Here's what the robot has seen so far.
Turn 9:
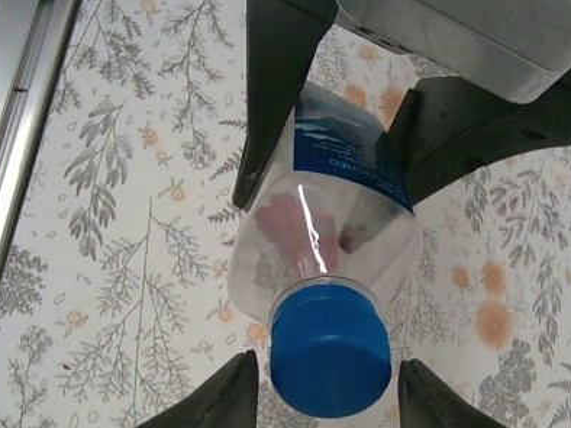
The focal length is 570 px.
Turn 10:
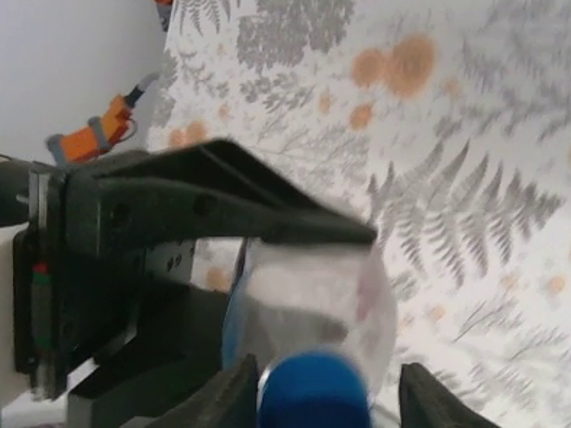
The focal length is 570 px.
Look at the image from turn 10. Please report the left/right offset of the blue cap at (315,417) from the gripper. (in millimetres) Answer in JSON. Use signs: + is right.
{"right_mm": -3}

